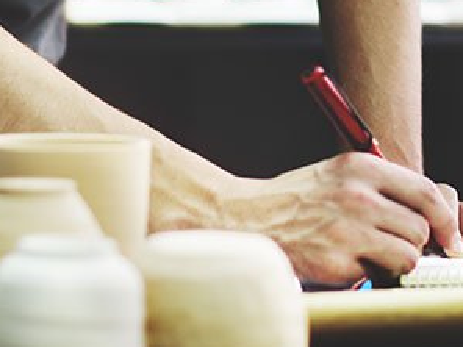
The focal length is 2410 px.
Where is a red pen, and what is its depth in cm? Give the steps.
Pixel: (340, 111)
Edge pixels: (307, 69), (379, 157)
Size in pixels = √((379 - 307)² + (157 - 69)²) = 114 px
Physical size ≈ 7.3 cm
Distance from the camera = focal length · physical size / size in pixels = 2410 · 7.3 / 114 = 154.3 cm
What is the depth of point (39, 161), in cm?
129.8
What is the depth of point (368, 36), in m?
1.94
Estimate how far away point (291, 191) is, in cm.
152.5
